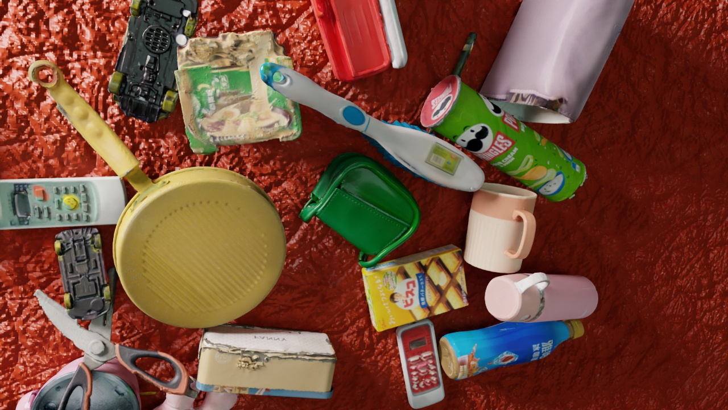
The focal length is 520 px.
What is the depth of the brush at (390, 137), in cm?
59.8
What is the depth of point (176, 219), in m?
0.554
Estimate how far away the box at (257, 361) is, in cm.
66.3
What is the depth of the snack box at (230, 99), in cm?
57.7
